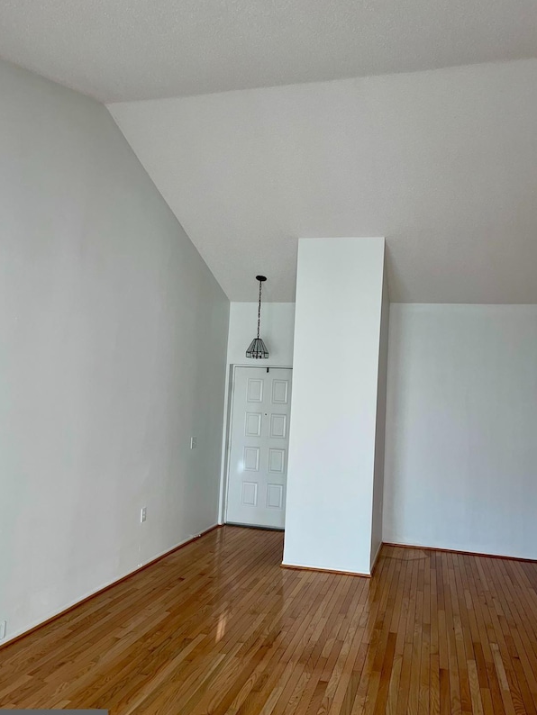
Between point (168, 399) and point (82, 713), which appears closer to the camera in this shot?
point (82, 713)

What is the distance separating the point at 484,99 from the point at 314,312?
2150 mm

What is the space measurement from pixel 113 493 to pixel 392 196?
10.4 feet

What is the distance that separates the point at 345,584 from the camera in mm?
4600

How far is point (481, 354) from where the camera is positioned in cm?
612

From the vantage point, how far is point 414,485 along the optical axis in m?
6.15

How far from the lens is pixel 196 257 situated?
18.8ft

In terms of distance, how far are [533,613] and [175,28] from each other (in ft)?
14.6

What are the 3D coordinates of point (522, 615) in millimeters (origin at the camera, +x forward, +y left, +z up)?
(4140, -1822, -1855)

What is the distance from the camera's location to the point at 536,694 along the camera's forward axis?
291 centimetres

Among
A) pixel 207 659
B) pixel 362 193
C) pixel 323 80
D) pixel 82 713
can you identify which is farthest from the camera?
pixel 362 193

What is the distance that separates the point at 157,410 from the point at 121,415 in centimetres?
61

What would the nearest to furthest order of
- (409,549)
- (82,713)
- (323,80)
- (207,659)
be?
(82,713)
(207,659)
(323,80)
(409,549)

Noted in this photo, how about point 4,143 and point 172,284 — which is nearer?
point 4,143

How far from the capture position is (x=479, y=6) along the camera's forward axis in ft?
9.12

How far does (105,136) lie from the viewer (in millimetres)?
4135

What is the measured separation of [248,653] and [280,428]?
350 centimetres

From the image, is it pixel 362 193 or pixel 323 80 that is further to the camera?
pixel 362 193

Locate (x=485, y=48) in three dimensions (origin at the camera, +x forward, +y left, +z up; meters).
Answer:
(3.26, -1.21, 1.73)

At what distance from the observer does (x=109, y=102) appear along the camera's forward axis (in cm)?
406

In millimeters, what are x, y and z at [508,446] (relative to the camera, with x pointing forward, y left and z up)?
(5964, -2474, -915)

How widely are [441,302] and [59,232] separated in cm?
409

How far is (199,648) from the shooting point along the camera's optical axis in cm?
325
